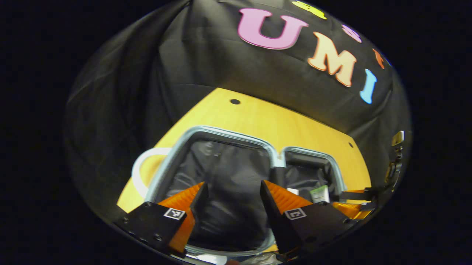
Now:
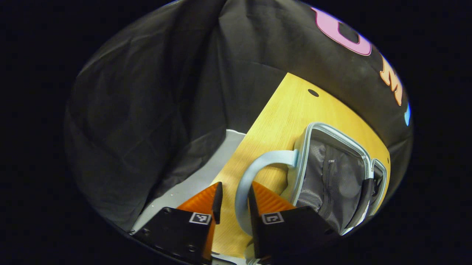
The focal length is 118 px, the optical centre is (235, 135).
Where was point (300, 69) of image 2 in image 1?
[227, 82]
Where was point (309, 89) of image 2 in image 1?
[231, 99]
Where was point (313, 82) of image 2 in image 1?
[241, 92]
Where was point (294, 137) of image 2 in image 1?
hidden
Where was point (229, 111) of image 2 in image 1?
hidden
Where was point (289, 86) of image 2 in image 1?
[210, 100]
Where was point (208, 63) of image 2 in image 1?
[151, 90]
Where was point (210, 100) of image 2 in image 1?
[157, 121]
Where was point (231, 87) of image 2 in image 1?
[172, 108]
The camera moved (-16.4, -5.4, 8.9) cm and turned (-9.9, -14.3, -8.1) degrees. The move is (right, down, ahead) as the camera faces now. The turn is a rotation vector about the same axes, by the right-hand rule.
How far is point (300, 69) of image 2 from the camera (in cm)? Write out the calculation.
In image 1: (227, 82)
Lens distortion: too large to triangulate
Estimated depth ≈ 40.5 cm
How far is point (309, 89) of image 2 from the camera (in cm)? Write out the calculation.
In image 1: (231, 99)
Lens distortion: too large to triangulate
Estimated depth ≈ 40.7 cm
